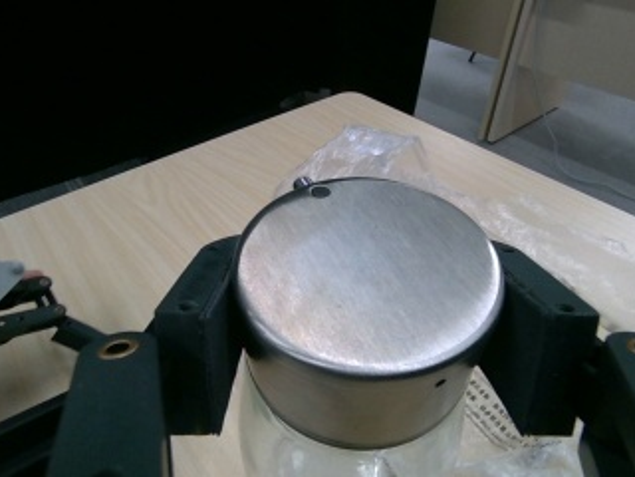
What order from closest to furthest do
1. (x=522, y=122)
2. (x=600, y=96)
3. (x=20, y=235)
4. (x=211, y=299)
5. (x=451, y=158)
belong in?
1. (x=211, y=299)
2. (x=20, y=235)
3. (x=451, y=158)
4. (x=522, y=122)
5. (x=600, y=96)

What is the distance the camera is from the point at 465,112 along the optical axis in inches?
80.64

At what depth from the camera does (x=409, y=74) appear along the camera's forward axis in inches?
54.55

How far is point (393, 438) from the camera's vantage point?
0.229 ft

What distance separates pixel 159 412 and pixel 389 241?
4.4 cm

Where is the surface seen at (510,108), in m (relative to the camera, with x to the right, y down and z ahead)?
(0.798, -0.537, 1.775)

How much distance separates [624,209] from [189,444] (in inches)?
67.86

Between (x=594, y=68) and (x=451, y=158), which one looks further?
(x=594, y=68)

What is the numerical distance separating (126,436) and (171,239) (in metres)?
0.38

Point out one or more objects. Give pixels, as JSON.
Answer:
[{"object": "glass jar", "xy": [364, 318]}]

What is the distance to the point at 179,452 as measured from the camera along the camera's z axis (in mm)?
266

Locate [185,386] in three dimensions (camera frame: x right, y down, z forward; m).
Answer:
(-0.021, 0.024, 0.069)

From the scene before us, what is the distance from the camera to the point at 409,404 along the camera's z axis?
63mm

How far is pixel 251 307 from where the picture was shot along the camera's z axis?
6.6 cm

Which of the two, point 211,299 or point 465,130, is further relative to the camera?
point 465,130

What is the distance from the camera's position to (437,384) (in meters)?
0.06

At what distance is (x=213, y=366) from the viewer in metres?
0.07

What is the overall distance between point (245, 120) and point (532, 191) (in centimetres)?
87.3
